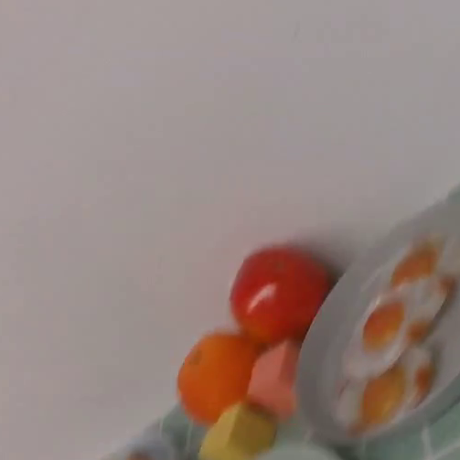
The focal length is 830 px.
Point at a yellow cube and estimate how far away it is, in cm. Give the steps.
Location: (242, 432)
Opposite edges: (216, 423), (255, 455)
Span in the image = √((255 - 216)² + (455 - 423)²) = 50 px
True span ≈ 3.7 cm
Depth = focal length × true span / span in the image = 830 × 3.7 / 50 = 61.4 cm
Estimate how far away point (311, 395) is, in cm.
57.4
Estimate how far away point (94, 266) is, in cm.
66.1
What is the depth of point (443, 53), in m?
0.56
